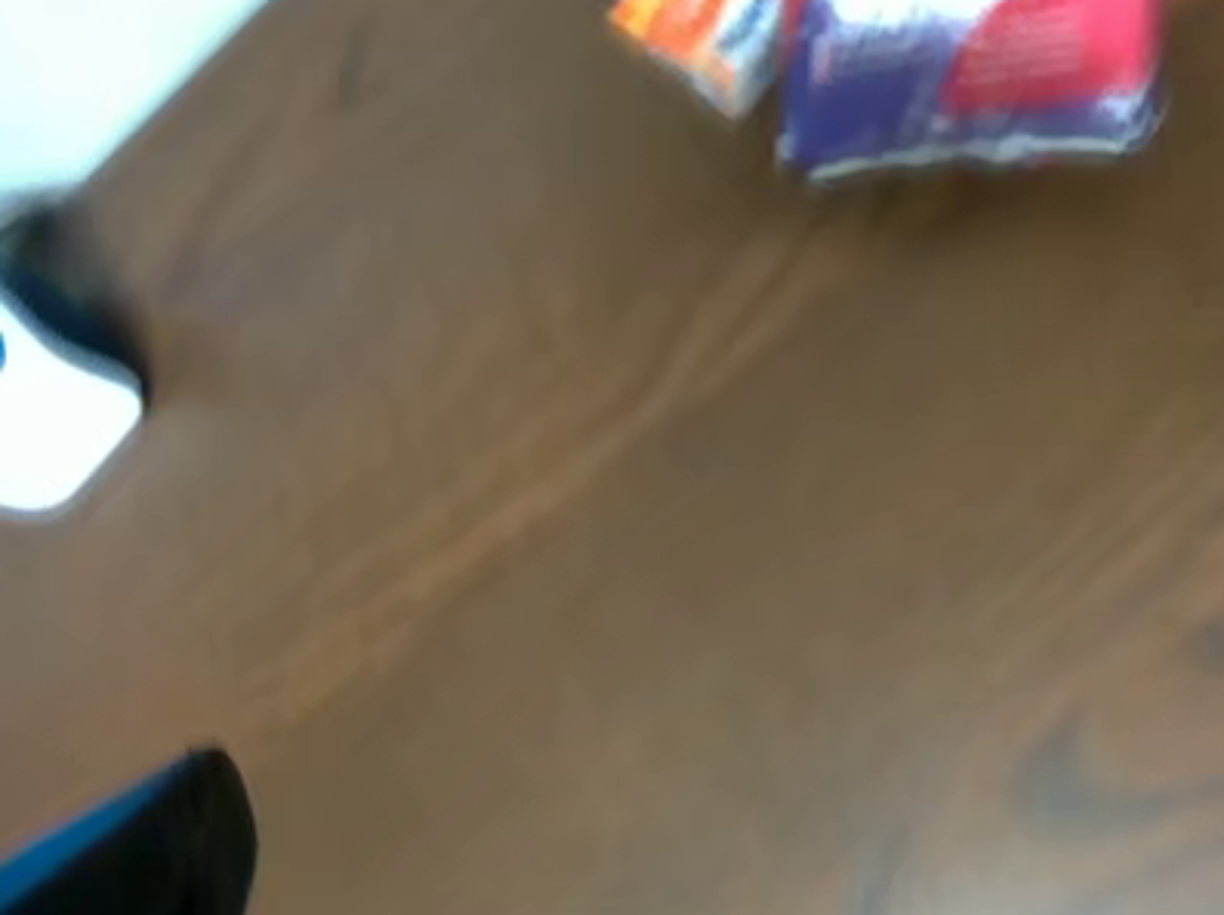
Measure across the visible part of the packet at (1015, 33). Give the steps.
Actual size ≈ 13.1 cm
Opposite edges: (784, 33), (1157, 33)
Size in the image = 1157 - 784 = 373 px
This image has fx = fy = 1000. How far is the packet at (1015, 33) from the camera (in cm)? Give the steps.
Depth = focal length · actual size / size in the image = 1000 · 13.1 / 373 = 35.1 cm
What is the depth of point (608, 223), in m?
0.45
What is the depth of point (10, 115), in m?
0.52
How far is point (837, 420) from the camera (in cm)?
39.6
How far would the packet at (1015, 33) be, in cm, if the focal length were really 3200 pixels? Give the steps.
Depth = focal length · actual size / size in the image = 3200 · 13.1 / 373 = 112.4 cm
